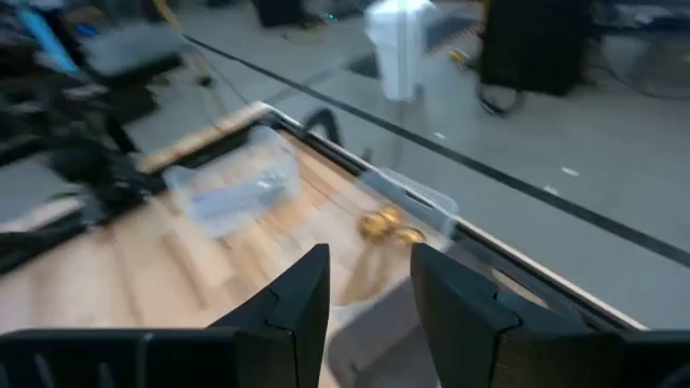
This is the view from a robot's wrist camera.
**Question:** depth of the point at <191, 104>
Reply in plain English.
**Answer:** Measured from the camera, the point at <191, 104> is 303cm away.

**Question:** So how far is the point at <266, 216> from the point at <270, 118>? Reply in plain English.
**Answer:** The point at <266, 216> and the point at <270, 118> are 30cm apart.

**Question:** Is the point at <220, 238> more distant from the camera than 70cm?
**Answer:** No.

